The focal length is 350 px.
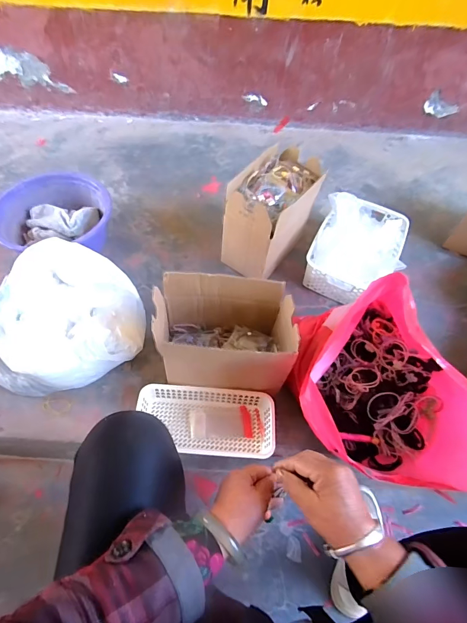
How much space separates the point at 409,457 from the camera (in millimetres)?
603

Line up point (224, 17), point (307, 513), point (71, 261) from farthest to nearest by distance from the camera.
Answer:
point (224, 17), point (71, 261), point (307, 513)

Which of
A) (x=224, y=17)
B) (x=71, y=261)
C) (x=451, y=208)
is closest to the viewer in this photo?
(x=71, y=261)

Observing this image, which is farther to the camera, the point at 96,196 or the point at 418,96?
the point at 418,96

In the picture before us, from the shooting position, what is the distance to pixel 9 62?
3.924ft

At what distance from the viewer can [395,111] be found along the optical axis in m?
1.40

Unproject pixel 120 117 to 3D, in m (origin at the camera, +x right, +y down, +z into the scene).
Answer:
(-0.430, -0.721, 1.343)

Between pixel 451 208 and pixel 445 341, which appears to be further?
pixel 451 208

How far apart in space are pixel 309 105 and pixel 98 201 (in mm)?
873

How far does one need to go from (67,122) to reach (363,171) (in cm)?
106.9

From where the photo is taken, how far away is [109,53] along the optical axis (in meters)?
1.19

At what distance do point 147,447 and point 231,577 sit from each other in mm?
482

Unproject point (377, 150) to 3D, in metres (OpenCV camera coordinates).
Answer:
(0.535, -0.600, 1.406)

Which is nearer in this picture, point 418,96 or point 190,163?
point 190,163

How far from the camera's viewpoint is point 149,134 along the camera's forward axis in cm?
132.0

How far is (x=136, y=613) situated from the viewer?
0.28 metres

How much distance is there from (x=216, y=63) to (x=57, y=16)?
19.87 inches

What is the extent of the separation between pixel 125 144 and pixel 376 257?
0.94m

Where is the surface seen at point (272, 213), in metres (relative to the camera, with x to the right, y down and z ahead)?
(0.082, -0.208, 0.784)

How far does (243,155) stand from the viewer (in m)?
1.31

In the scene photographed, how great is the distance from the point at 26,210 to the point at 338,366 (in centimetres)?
89.6

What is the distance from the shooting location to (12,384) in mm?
671

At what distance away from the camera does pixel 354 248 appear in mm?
936
